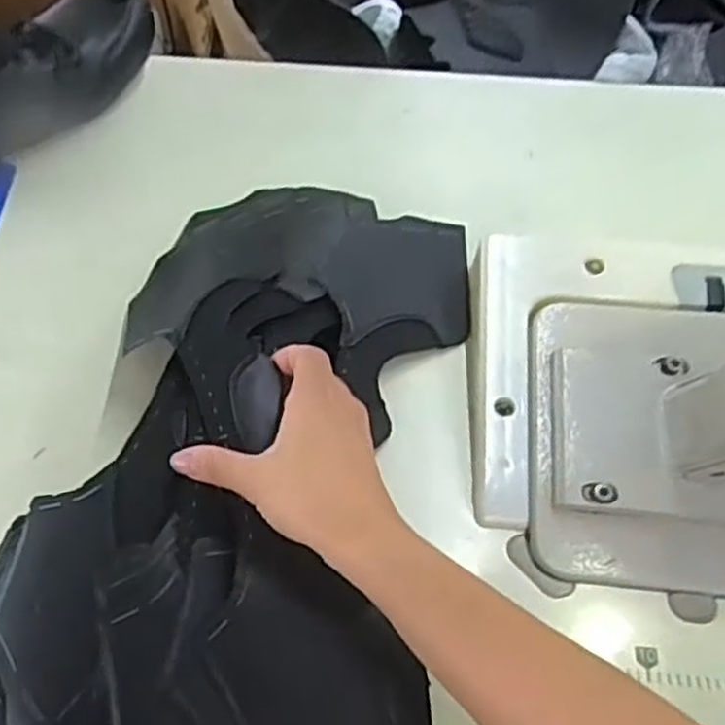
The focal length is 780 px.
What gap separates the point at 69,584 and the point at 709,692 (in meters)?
0.334

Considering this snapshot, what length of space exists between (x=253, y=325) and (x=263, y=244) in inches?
3.29

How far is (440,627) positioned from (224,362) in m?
0.187

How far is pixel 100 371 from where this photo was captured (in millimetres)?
484

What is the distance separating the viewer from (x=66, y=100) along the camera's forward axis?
1.979ft

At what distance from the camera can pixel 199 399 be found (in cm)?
40.4

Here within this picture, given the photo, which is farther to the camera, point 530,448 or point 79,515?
point 530,448

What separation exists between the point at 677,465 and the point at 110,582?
1.023ft

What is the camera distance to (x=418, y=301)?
52.4cm

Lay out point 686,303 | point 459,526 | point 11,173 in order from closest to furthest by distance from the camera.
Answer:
point 459,526 → point 686,303 → point 11,173

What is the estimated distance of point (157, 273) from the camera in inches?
20.68

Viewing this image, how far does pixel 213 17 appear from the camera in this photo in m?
0.848

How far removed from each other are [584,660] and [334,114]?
18.40 inches

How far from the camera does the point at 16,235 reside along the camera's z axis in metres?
0.546

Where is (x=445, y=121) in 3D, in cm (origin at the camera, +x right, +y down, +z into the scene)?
(5.6, -17.1, 64.3)

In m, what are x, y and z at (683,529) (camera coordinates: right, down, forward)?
(0.174, 0.095, 0.448)

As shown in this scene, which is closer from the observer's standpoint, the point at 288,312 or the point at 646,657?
the point at 646,657

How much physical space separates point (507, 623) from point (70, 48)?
1.660 ft

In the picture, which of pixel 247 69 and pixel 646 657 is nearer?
pixel 646 657

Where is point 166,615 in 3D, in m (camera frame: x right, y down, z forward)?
(-0.096, 0.125, 0.359)

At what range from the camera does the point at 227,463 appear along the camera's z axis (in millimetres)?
373

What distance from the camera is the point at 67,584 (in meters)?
0.369

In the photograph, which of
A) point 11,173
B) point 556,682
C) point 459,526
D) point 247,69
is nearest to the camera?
point 556,682
